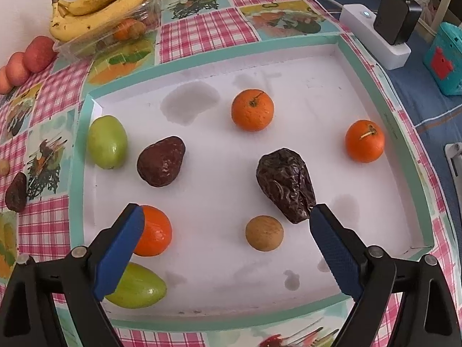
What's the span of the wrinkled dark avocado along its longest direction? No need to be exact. 5 cm
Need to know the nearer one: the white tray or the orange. the orange
